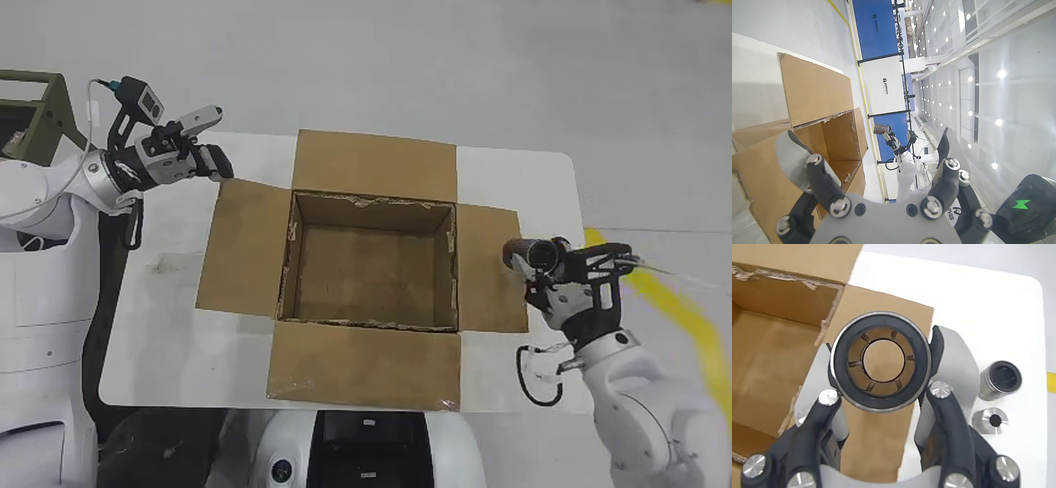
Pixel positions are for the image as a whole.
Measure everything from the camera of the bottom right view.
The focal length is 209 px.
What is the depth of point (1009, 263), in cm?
127.9
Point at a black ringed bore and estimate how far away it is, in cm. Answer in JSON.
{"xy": [881, 392], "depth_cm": 10.0}
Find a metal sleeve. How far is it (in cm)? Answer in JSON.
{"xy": [847, 359], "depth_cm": 10.2}
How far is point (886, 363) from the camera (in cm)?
23.1
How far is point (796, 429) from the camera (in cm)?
8.0
